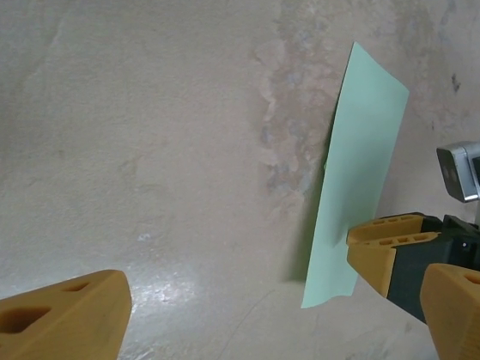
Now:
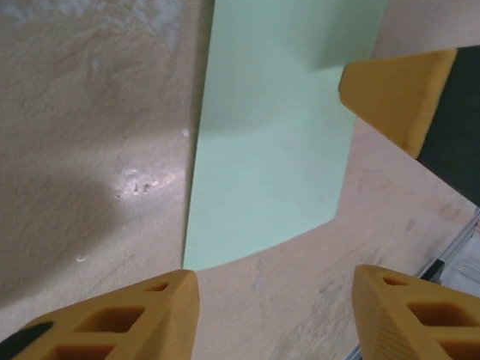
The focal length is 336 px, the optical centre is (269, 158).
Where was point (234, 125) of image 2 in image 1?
[318, 234]
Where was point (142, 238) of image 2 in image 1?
[278, 282]
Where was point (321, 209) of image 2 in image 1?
[350, 292]
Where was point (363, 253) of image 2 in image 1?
[374, 338]
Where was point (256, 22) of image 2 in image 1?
[332, 190]
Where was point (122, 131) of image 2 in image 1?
[284, 231]
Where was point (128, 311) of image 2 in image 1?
on the gripper
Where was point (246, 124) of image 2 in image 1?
[323, 234]
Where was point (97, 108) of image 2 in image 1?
[280, 221]
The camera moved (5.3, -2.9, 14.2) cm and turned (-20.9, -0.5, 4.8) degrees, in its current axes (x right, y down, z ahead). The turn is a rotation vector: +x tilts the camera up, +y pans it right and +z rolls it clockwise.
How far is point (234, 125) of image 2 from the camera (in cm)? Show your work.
Same point in image 1: (318, 234)
Lens distortion: small
With the camera's turn undone = (318, 234) rotated by (20.9, 0.5, -4.8) degrees = (321, 106)
Shift in x = 321 − 234 = 87 px
Pixels from centre = 321 − 269 = 52 px
Depth = (focal length × move right − pixels from centre × move ahead) / shift = (336 × 5.3 − 52 × 14.2) / 87 = (1780.8 − 738.4) / 87 = 1042.4 / 87 = 12.0 cm
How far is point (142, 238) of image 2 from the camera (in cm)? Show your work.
Same point in image 1: (278, 282)
Lens distortion: small
With the camera's turn undone = (278, 282) rotated by (20.9, 0.5, -4.8) degrees = (285, 153)
Shift in x = 285 − 142 = 143 px
Pixels from centre = 285 − 269 = 16 px
Depth = (focal length × move right − pixels from centre × move ahead) / shift = (336 × 5.3 − 16 × 14.2) / 143 = (1780.8 − 227.2) / 143 = 1553.6 / 143 = 10.9 cm
